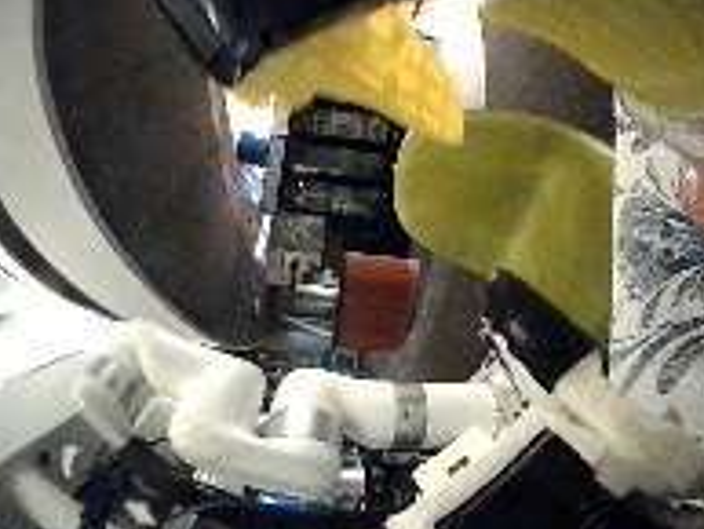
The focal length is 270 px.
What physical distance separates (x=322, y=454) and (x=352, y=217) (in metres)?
3.483

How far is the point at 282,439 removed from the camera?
0.274 meters

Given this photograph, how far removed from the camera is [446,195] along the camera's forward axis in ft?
2.291

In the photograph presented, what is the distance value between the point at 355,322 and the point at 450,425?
2.510 meters

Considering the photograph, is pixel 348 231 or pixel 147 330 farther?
pixel 348 231

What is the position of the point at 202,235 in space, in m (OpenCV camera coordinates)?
(-1.676, -0.306, 2.891)

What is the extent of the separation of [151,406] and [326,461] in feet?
0.905

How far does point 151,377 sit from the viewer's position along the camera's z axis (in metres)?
0.315

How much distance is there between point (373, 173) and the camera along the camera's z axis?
3554 millimetres

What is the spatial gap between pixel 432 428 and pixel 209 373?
0.298 m

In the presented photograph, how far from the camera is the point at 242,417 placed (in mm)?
294

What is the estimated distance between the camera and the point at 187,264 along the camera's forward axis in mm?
2713

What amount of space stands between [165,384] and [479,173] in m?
0.771

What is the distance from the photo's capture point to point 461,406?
1.138ft

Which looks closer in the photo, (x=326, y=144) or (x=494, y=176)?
(x=494, y=176)

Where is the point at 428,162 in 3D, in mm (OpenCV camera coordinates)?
(193, -260, 659)

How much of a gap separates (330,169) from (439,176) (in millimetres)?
3128

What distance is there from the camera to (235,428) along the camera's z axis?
0.268 meters

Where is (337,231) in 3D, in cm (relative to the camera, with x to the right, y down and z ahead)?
(-20.4, -44.7, 377.3)

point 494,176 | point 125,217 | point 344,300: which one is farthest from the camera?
point 344,300

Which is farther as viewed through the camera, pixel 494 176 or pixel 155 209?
pixel 155 209

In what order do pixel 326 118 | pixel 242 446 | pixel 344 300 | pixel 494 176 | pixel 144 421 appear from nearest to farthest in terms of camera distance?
1. pixel 242 446
2. pixel 144 421
3. pixel 494 176
4. pixel 344 300
5. pixel 326 118

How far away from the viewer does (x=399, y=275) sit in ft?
8.461
